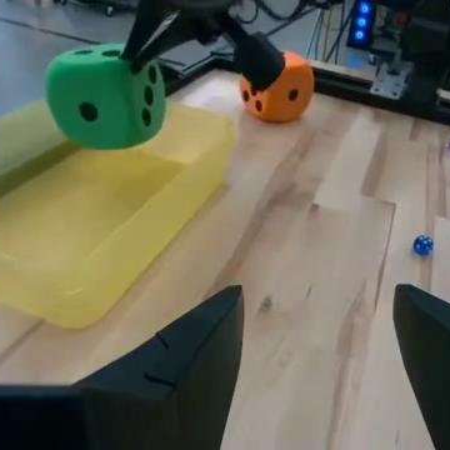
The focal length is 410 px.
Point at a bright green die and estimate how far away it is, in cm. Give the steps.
Pixel: (105, 100)
Opposite edges: (106, 45), (106, 148)
Apparent span = 148 - 45 = 103 px
Physical span ≈ 8.9 cm
Depth = focal length × physical span / apparent span = 410 × 8.9 / 103 = 35.4 cm
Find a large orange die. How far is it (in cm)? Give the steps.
Pixel: (278, 104)
Opposite edges: (248, 111), (312, 72)
Apparent span = √((312 - 248)² + (111 - 72)²) = 75 px
Physical span ≈ 10.6 cm
Depth = focal length × physical span / apparent span = 410 × 10.6 / 75 = 57.9 cm
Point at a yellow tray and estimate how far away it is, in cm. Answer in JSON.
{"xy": [36, 219], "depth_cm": 36.1}
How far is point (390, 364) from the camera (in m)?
0.291
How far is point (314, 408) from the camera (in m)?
0.258
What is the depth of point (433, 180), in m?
0.512
